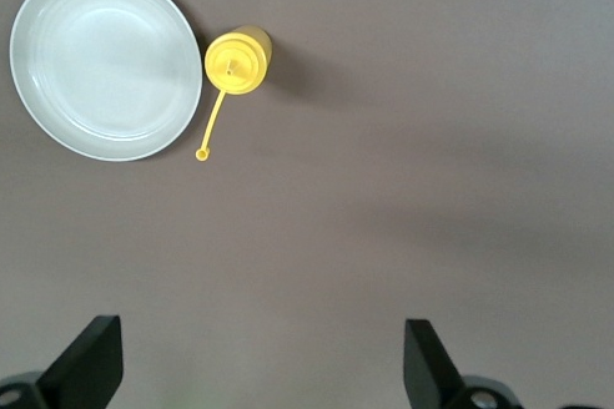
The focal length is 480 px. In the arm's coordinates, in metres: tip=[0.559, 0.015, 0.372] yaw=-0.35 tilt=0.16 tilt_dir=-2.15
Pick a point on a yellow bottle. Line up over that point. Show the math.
Yellow bottle: pixel (238, 55)
Spot straight below the gripper: (298, 115)
Gap right in the image: about -0.038 m
Gap up in the image: about 0.075 m
Image right, in the arm's axes = (cos(yaw), sin(yaw)) = (cos(-0.35), sin(-0.35)) = (0.939, -0.343)
Image up, in the arm's axes = (-sin(yaw), cos(yaw)) = (0.343, 0.939)
Move = gap right * image right + gap up * image up = -0.038 * (0.939, -0.343) + 0.075 * (0.343, 0.939) = (-0.010, 0.083) m
Target = tip + move = (0.559, 0.015) + (-0.010, 0.083) = (0.549, 0.098) m
Length of the move = sqrt((-0.010)^2 + 0.083^2) = 0.084 m
Lined up to begin with (within 0.02 m)? 0.084 >= 0.02, so no
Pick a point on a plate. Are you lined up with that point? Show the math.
Plate: pixel (105, 61)
Spot straight below the gripper: (298, 115)
Gap right in the image: about -0.203 m
Gap up in the image: about 0.060 m
Image right, in the arm's axes = (cos(yaw), sin(yaw)) = (cos(-0.35), sin(-0.35)) = (0.939, -0.343)
Image up, in the arm's axes = (-sin(yaw), cos(yaw)) = (0.343, 0.939)
Move = gap right * image right + gap up * image up = -0.203 * (0.939, -0.343) + 0.060 * (0.343, 0.939) = (-0.170, 0.126) m
Target = tip + move = (0.559, 0.015) + (-0.170, 0.126) = (0.389, 0.141) m
Length of the move = sqrt((-0.170)^2 + 0.126^2) = 0.212 m
Lined up (within 0.02 m)? 0.212 >= 0.02, so no
